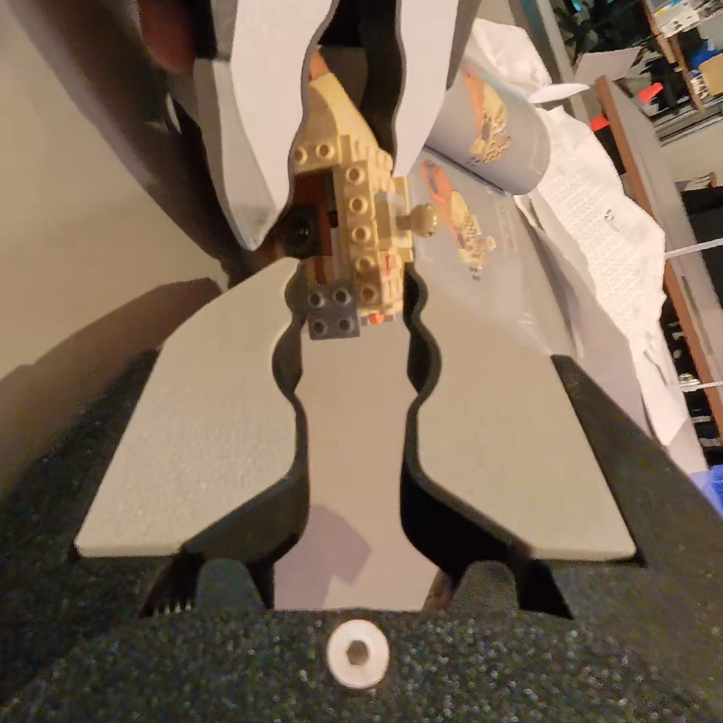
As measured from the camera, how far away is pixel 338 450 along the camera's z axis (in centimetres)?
18.7

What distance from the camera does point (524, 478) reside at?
75 millimetres

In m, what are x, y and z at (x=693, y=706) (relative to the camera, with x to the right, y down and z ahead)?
(0.031, 0.031, 0.051)

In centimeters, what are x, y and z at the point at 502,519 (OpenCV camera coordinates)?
(1.8, 2.0, 6.9)

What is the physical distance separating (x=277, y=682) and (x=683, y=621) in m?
0.044

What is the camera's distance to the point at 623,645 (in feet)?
0.193

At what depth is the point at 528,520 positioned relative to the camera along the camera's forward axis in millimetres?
70

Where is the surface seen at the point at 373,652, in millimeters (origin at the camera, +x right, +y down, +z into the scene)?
(1, 29, 55)

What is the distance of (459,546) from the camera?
0.074 meters

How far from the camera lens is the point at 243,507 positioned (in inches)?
2.74

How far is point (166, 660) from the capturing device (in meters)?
0.053

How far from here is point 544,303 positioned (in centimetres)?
36.6

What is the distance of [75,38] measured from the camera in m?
0.141
